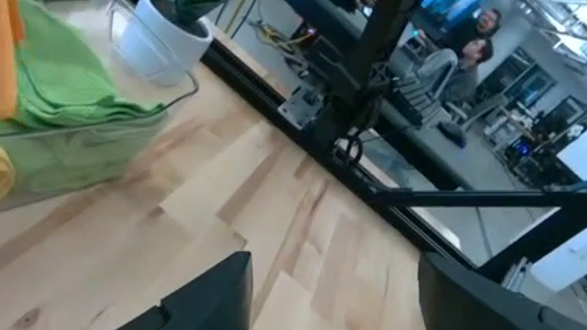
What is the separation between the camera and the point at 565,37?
4554 mm

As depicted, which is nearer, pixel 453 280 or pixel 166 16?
pixel 453 280

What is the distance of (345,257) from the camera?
20.86 inches

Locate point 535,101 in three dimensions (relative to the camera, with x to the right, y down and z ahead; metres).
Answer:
(2.549, -0.663, 4.508)

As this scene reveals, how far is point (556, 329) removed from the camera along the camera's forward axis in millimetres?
64

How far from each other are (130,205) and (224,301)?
314 mm

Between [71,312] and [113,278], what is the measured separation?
0.133 ft

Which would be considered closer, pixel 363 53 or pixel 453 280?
pixel 453 280

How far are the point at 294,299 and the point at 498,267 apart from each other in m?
0.421

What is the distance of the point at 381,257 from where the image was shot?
586 mm

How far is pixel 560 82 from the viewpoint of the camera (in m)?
4.467

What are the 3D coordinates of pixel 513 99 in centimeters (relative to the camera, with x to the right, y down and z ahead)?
(235.6, -69.9, 457.4)

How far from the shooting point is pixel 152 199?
1.271 ft

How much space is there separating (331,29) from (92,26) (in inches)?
21.84

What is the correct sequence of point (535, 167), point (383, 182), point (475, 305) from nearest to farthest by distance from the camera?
point (475, 305) → point (383, 182) → point (535, 167)

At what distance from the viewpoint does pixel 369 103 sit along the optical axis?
0.628 metres

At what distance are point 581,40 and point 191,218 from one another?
17.572ft

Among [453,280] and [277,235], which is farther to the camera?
[277,235]

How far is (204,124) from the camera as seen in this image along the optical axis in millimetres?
543

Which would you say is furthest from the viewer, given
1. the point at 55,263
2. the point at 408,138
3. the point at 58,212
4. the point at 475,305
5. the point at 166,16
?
the point at 408,138

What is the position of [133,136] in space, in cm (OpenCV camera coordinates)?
(-11.7, -2.1, 31.5)

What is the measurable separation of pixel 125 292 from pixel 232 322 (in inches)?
9.82

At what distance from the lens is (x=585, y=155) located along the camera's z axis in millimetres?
4396
